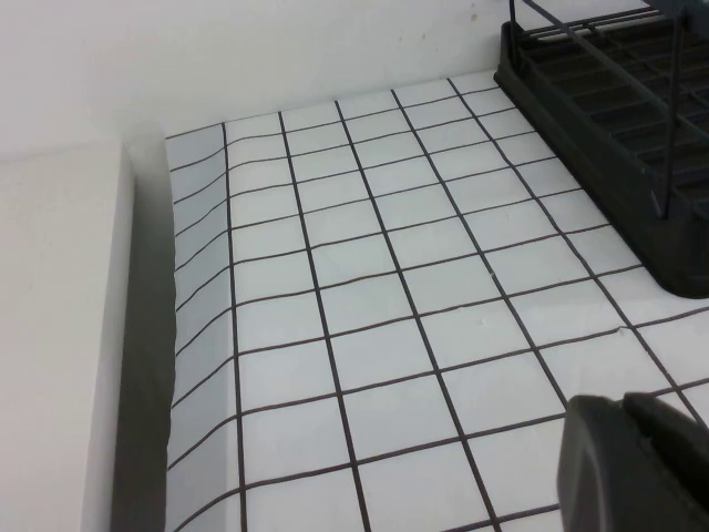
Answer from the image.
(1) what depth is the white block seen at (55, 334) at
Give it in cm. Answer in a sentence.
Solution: The white block seen at (55, 334) lies at roughly 35.5 centimetres from the camera.
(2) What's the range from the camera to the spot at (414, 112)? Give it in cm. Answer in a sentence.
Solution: The spot at (414, 112) appears at a camera distance of 50.6 centimetres.
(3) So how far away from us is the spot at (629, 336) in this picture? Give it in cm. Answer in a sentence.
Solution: The z-distance from the camera to the spot at (629, 336) is 31.2 centimetres.
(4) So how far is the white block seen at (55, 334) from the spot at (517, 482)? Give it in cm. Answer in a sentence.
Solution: A string stretched from the white block seen at (55, 334) to the spot at (517, 482) would measure 24.3 centimetres.
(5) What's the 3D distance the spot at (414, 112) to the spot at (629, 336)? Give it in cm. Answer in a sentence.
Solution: Going straight from the spot at (414, 112) to the spot at (629, 336) covers 25.9 centimetres.
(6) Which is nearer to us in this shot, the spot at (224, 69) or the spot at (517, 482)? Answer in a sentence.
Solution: Measured from the camera, the closer of the spot at (224, 69) and the spot at (517, 482) is the spot at (517, 482).
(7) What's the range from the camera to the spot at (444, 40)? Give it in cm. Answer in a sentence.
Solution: The depth of the spot at (444, 40) is 53.0 centimetres.
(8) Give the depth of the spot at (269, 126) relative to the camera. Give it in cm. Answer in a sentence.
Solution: The spot at (269, 126) appears at a camera distance of 51.4 centimetres.
